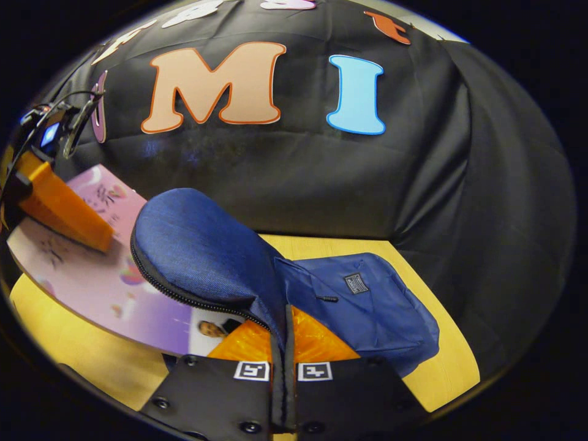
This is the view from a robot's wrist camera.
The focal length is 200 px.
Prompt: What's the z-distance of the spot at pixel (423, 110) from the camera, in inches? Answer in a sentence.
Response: Measured from the camera, the spot at pixel (423, 110) is 15.4 inches away.

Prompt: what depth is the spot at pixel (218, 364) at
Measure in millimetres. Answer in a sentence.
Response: The range from the camera to the spot at pixel (218, 364) is 57 millimetres.

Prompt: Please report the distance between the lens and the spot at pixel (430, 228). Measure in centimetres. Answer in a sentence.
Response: In this image, the depth of the spot at pixel (430, 228) is roughly 54.8 centimetres.

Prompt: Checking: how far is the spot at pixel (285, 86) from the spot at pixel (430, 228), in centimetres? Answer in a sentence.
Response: The vector from the spot at pixel (285, 86) to the spot at pixel (430, 228) has a length of 64.7 centimetres.

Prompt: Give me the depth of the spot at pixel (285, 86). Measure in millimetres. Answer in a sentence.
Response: From the lens, the spot at pixel (285, 86) is about 364 millimetres away.

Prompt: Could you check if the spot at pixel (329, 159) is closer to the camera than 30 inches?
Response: Yes

